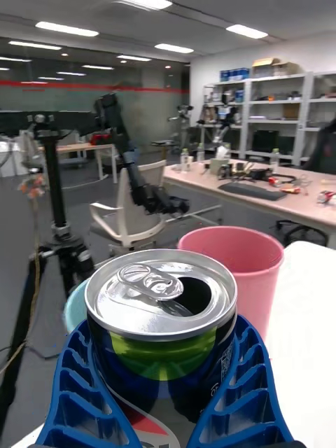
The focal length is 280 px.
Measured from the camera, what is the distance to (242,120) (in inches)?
283.40

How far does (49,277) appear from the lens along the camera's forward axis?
2294 mm

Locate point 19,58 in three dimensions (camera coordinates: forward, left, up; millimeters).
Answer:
(5749, 3114, 3538)

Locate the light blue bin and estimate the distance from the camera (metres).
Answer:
(74, 308), 0.309 metres

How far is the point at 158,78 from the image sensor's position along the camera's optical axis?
749.6cm

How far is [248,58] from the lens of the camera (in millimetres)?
6858

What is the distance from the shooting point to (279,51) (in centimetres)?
635.4

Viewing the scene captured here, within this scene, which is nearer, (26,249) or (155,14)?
(26,249)

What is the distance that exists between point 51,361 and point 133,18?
589.8 centimetres

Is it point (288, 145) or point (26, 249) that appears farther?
point (288, 145)

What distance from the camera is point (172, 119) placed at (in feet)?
26.23

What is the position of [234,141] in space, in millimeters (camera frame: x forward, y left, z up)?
(7645, -1886, 2342)

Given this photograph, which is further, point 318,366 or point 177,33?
point 177,33

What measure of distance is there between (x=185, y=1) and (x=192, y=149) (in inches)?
148.22

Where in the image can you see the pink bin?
(234, 269)

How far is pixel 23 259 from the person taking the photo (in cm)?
253.6

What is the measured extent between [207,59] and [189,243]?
853.6 centimetres

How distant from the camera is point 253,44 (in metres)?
6.54

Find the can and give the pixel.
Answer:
[163,329]

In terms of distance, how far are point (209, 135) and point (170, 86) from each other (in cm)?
185.2
